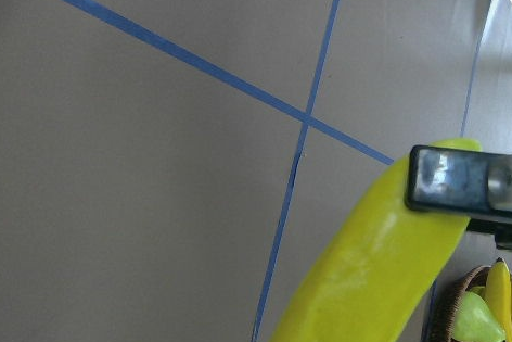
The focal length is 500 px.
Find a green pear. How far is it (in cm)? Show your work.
Location: (476, 326)
Opposite edges: (456, 314), (498, 322)
Size in pixels = sqrt((498 - 456)^2 + (322 - 314)^2) = 43 px
True size ≈ 6.4 cm
Depth = focal length * true size / size in pixels = 500 * 6.4 / 43 = 74.4 cm
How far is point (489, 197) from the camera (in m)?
0.157
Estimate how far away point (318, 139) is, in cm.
55.6
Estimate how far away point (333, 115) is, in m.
0.573
